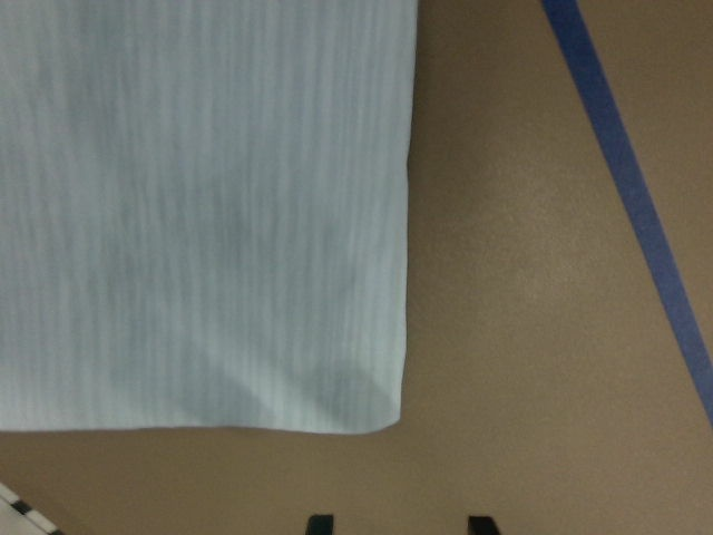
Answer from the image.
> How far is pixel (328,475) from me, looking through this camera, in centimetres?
21.1 cm
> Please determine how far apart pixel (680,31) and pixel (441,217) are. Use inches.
3.8 in
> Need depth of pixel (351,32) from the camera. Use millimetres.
165 mm
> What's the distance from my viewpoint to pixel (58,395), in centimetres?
19.4 cm
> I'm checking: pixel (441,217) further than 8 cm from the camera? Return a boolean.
true
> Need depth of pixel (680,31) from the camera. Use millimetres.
168 mm
